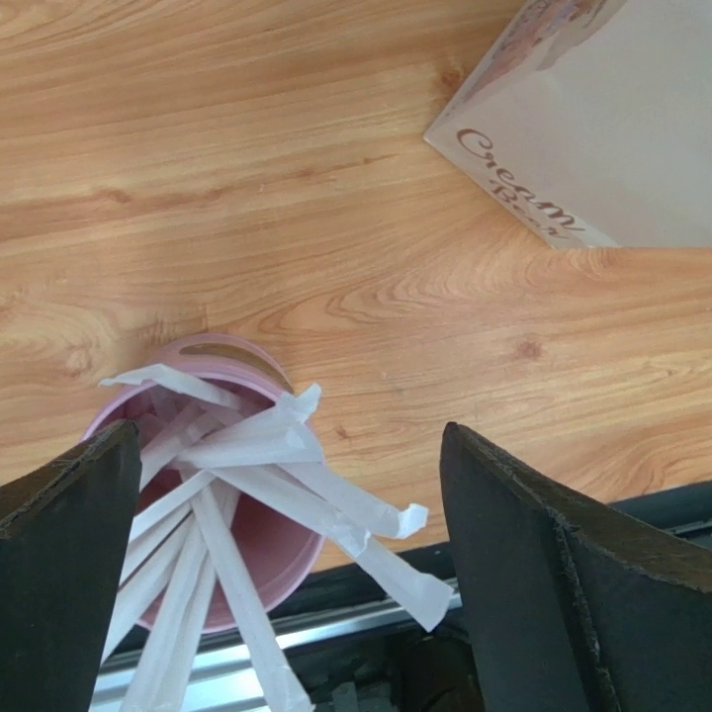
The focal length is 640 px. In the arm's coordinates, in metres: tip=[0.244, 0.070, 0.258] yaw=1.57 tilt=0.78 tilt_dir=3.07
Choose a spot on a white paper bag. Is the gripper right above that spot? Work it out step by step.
White paper bag: pixel (660, 122)
Spot straight below the gripper: (272, 381)
Offset right in the image: about 0.137 m
Offset up in the image: about 0.098 m
Image right, in the arm's axes = (cos(yaw), sin(yaw)) = (cos(1.57), sin(1.57)) = (0.001, 1.000)
Image up, in the arm's axes = (-sin(yaw), cos(yaw)) = (-1.000, 0.001)
Move = offset right * image right + offset up * image up = 0.137 * (0.001, 1.000) + 0.098 * (-1.000, 0.001) = (-0.098, 0.137) m
Target = tip + move = (0.244, 0.070) + (-0.098, 0.137) = (0.146, 0.207) m
Length of the move = sqrt((-0.098)^2 + 0.137^2) = 0.168 m
Lined up (within 0.02 m)? 0.168 >= 0.02, so no
